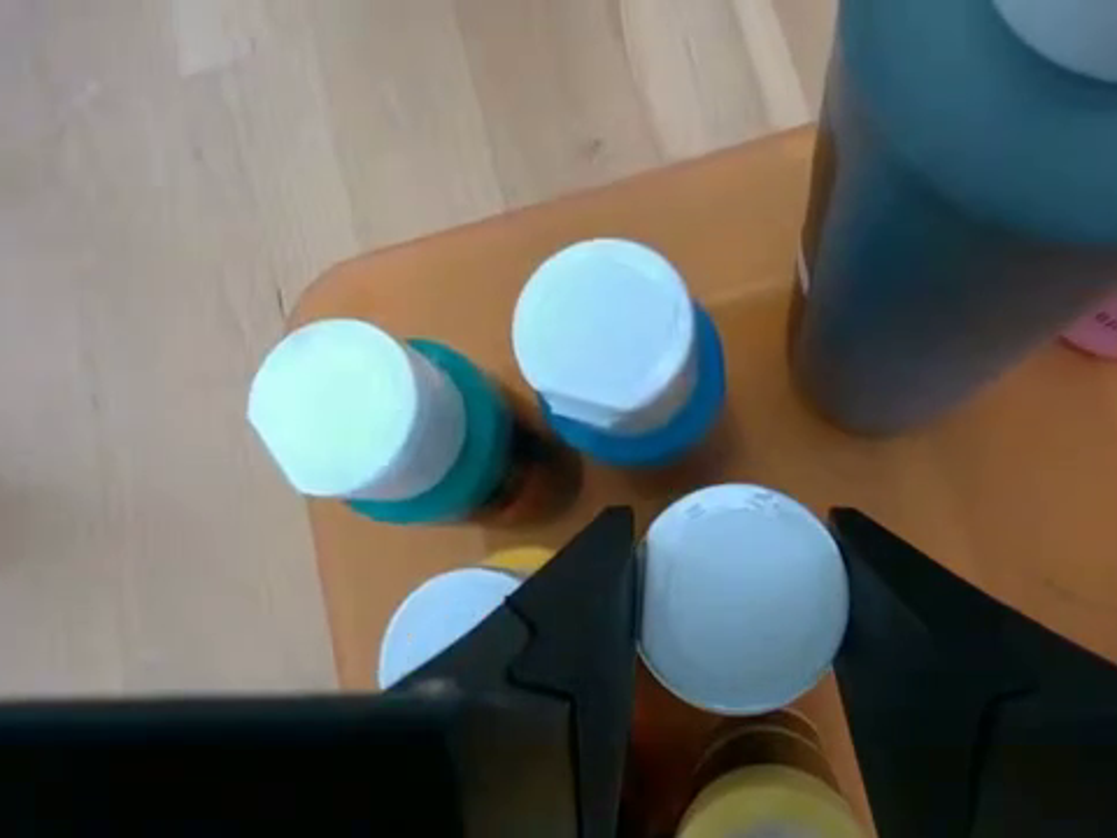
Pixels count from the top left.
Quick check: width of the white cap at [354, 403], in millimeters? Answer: 31
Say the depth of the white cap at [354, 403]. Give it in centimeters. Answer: 11.2
